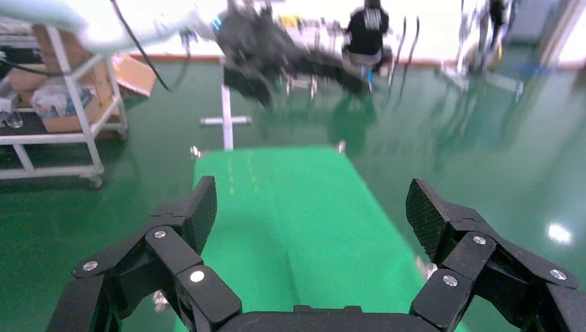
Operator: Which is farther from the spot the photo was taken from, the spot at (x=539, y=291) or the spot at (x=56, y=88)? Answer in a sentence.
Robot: In terms of distance to the camera, between the spot at (x=539, y=291) and the spot at (x=56, y=88) the larger belongs to the spot at (x=56, y=88).
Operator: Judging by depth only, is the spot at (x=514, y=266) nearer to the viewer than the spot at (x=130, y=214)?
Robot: Yes
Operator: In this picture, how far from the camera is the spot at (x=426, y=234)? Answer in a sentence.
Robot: The estimated depth of the spot at (x=426, y=234) from the camera is 5.1 inches.
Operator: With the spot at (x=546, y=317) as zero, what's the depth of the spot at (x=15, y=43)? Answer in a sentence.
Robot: The depth of the spot at (x=15, y=43) exceeds that of the spot at (x=546, y=317) by 62.8 inches.
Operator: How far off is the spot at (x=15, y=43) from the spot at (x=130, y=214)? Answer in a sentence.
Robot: The actual distance between the spot at (x=130, y=214) and the spot at (x=15, y=43) is close to 46.6 inches.
